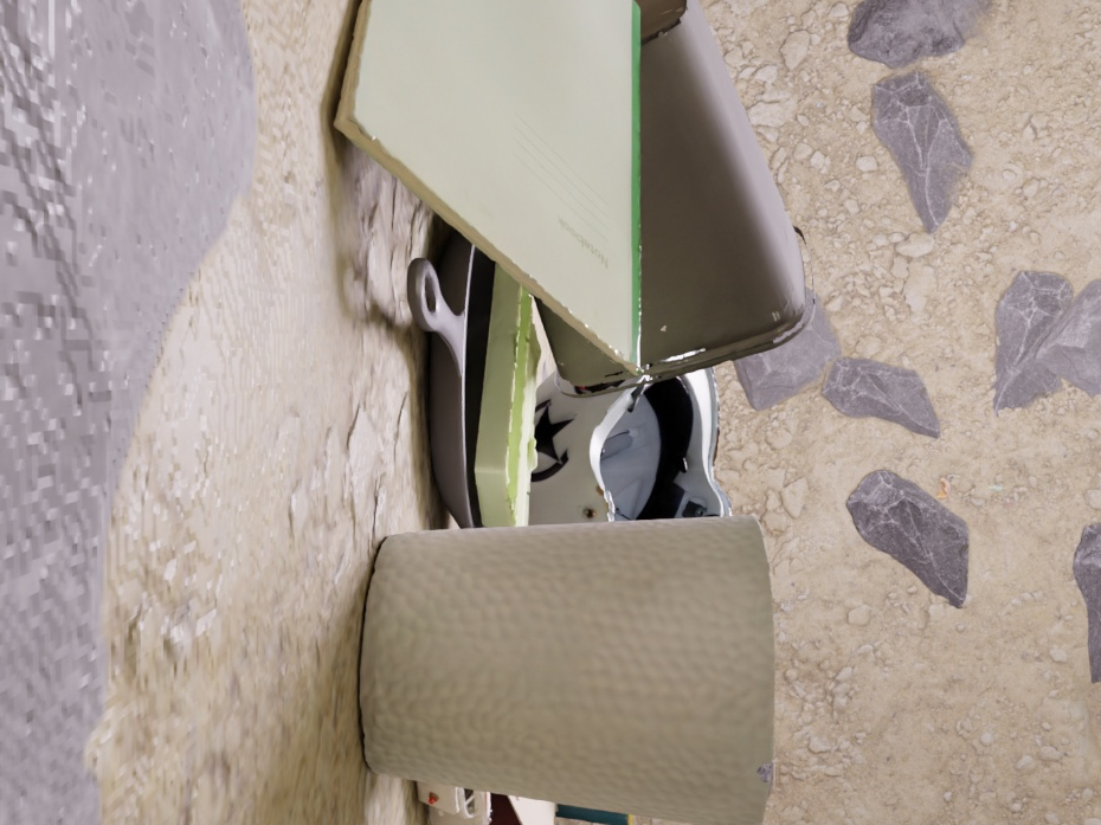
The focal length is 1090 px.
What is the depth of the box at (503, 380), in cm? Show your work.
Endpoints: (519, 283), (492, 528)
True size ≈ 15.5 cm
Size in pixels = √((519 - 492)² + (528 - 283)²) = 246 px
Distance from the camera = focal length × true size / size in pixels = 1090 × 15.5 / 246 = 68.7 cm
